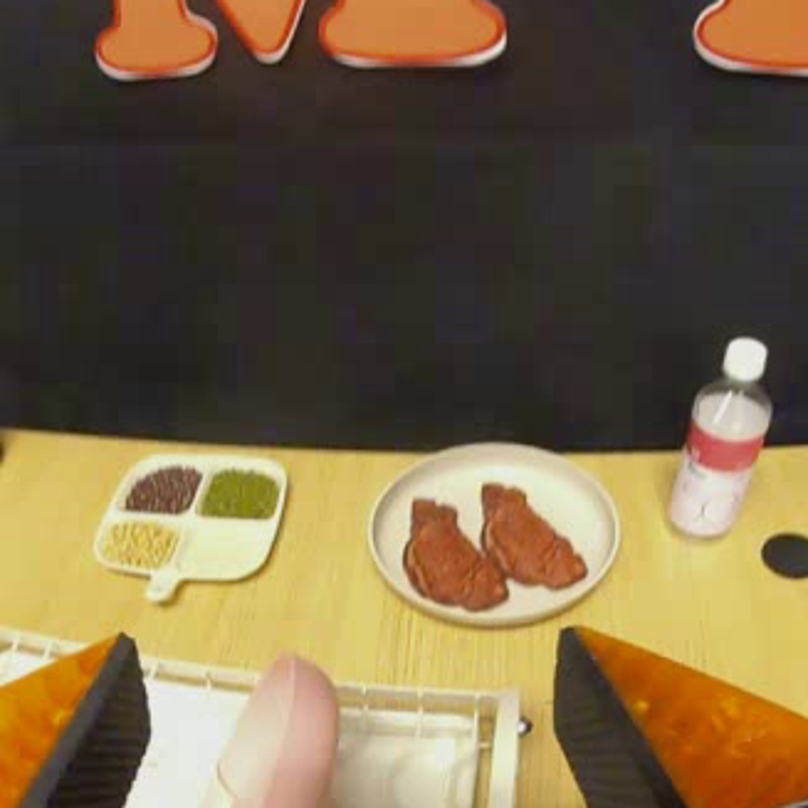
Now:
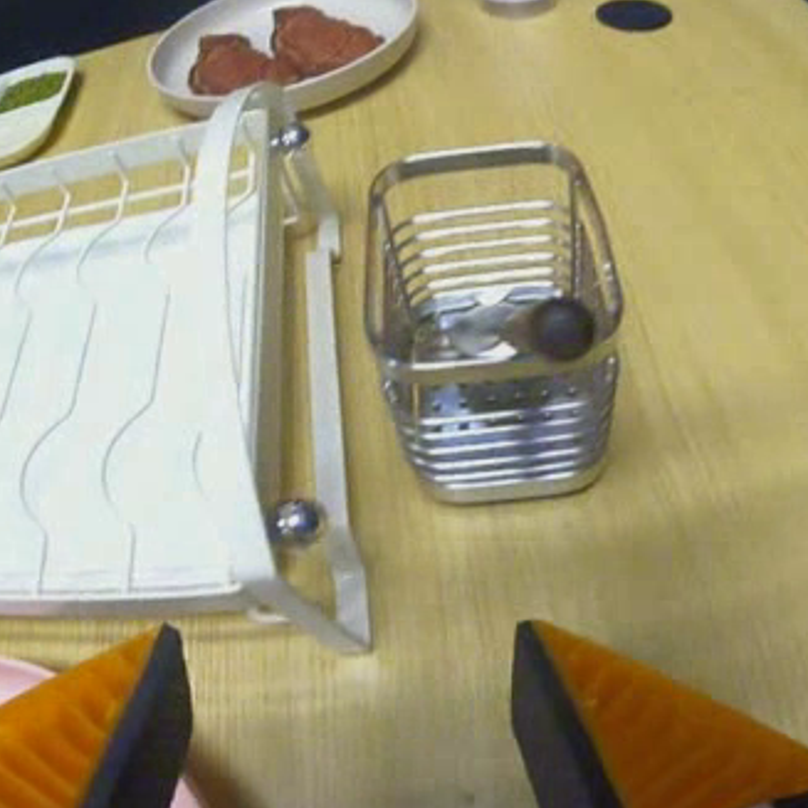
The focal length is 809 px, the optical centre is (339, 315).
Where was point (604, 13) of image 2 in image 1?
[768, 549]
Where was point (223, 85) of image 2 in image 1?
[439, 581]
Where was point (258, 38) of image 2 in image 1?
[469, 520]
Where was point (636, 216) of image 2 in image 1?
hidden
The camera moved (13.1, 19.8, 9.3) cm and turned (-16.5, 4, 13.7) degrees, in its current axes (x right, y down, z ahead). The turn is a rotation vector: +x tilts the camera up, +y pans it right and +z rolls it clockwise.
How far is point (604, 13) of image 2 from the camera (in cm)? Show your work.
Same point in image 1: (768, 549)
Lens distortion: too large to triangulate
Estimated depth ≈ 49.5 cm
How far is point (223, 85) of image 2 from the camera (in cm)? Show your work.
Same point in image 1: (439, 581)
Lens distortion: too large to triangulate
Estimated depth ≈ 50.0 cm
